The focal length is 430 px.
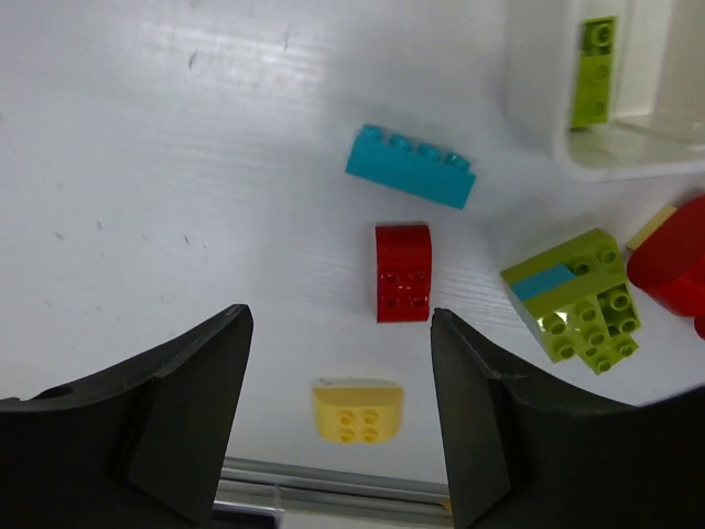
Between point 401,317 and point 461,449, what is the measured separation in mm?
160

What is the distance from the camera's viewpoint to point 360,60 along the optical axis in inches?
8.69

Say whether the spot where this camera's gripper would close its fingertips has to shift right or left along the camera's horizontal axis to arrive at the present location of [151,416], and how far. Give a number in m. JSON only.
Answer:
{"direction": "left", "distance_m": 0.031}

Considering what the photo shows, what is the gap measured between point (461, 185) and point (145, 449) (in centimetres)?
18.1

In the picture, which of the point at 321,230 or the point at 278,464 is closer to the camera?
the point at 321,230

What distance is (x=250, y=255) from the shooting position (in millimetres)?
263

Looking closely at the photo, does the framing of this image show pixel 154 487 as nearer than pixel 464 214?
Yes

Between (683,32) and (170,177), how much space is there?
270 mm

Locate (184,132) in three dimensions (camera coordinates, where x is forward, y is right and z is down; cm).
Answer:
(23.4, -9.2, -7.4)

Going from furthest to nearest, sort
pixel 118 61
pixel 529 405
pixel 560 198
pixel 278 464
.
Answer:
pixel 278 464 → pixel 560 198 → pixel 118 61 → pixel 529 405

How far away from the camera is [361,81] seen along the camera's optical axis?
0.738ft

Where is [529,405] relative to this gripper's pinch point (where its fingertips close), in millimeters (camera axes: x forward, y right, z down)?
(-83, 34, 5)

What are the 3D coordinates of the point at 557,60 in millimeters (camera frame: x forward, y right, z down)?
(145, 70, -71)

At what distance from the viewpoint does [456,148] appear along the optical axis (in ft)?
0.783

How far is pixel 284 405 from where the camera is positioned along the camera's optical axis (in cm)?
30.9

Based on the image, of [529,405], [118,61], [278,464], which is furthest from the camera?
[278,464]

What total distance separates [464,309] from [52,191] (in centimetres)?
25.7

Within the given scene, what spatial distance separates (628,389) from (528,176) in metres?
0.179

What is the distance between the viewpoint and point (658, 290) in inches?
9.11

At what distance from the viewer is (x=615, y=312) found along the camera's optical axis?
218mm

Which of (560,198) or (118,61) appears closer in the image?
(118,61)

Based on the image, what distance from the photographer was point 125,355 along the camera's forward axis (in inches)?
11.45

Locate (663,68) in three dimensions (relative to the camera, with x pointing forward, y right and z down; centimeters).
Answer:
(21.7, 15.8, -10.1)

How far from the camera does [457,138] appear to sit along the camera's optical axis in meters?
0.236

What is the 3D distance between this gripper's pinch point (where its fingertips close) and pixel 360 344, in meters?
0.144

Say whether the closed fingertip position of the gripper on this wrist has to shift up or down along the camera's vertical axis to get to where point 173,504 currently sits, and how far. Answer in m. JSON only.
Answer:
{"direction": "down", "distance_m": 0.032}

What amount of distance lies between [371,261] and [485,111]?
0.345 ft
